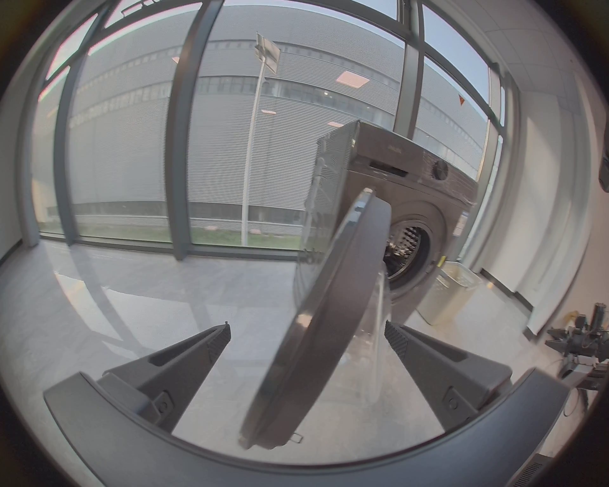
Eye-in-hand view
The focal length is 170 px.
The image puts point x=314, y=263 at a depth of 22.0 inches.
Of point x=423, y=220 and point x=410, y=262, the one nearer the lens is point x=423, y=220.
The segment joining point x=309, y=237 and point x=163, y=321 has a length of 31.7 inches.
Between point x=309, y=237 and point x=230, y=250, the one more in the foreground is point x=309, y=237.
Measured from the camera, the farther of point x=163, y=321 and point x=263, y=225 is point x=263, y=225.
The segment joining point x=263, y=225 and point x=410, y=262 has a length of 37.8 inches.
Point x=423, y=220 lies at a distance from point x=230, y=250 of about 46.9 inches.
